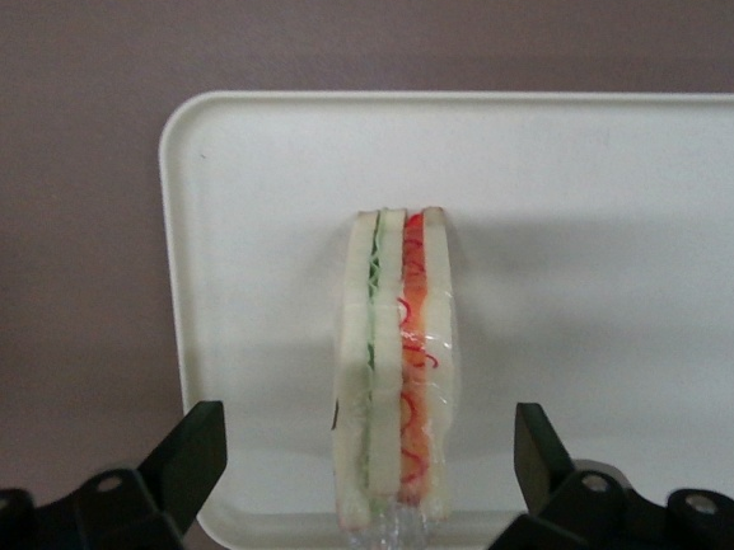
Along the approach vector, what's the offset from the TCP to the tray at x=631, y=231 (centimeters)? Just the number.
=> 11.2
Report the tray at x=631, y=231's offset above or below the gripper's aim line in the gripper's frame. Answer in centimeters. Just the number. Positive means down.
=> -4.5
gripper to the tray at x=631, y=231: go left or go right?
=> right
